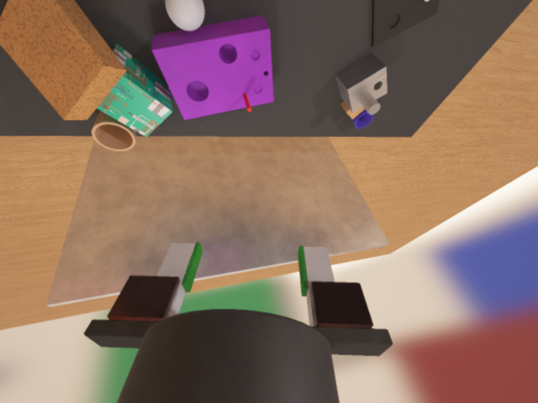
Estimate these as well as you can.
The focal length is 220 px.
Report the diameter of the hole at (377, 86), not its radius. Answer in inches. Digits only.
0.8

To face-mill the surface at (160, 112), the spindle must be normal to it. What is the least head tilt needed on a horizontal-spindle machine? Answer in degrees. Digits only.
90

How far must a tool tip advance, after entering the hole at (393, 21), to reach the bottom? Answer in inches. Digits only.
0.2

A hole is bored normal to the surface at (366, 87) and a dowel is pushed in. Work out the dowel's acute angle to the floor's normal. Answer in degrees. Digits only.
0

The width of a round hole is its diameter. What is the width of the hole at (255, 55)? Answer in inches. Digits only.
0.7

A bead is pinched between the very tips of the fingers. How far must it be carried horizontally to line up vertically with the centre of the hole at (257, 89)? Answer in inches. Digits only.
5.2

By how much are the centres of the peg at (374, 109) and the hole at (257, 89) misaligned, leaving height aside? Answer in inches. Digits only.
9.6

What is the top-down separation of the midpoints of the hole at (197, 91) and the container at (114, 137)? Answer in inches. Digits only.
7.4

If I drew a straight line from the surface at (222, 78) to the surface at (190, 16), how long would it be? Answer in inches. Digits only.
3.7

